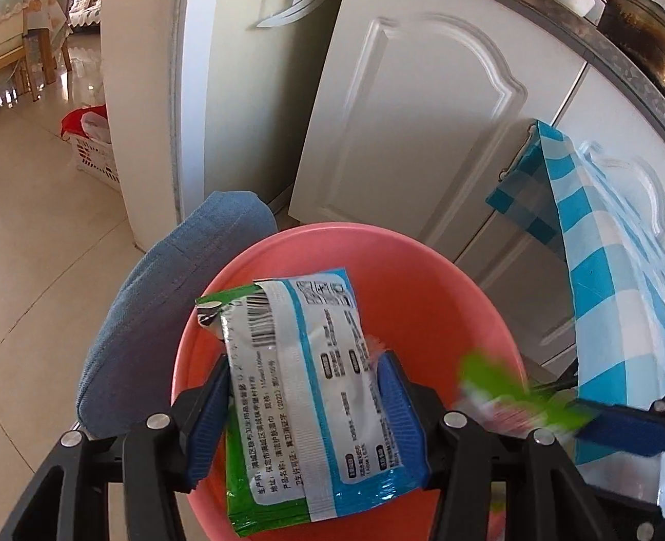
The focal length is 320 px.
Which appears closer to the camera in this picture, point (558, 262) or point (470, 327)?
point (470, 327)

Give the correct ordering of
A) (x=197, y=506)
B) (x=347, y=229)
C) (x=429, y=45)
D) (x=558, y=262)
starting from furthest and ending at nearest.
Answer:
(x=558, y=262) → (x=429, y=45) → (x=347, y=229) → (x=197, y=506)

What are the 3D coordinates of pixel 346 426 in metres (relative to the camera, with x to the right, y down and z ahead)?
(0.005, 0.054, 0.100)

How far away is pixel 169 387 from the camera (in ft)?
0.602

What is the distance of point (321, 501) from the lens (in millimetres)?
84

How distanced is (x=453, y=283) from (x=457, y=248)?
1.511ft

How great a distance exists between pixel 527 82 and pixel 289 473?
0.555 m

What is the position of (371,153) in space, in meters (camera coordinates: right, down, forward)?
(0.078, -0.226, 0.577)

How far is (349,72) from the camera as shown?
480 millimetres

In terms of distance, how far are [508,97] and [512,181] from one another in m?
0.146

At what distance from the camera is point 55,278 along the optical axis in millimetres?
596

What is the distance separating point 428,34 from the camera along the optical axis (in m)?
0.379

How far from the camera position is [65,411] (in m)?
0.434

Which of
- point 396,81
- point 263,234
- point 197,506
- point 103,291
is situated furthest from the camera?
point 103,291

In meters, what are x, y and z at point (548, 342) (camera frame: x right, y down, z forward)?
(0.566, 0.179, 0.662)

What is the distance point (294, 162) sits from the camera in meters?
0.845

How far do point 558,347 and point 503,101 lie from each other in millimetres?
620

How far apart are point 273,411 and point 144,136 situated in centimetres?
48.7

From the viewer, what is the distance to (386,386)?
0.105m

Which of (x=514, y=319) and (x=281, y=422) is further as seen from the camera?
(x=514, y=319)

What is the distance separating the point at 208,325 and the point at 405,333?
180 mm

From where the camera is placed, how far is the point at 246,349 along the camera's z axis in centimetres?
10.9

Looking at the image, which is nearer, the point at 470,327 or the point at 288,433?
the point at 288,433
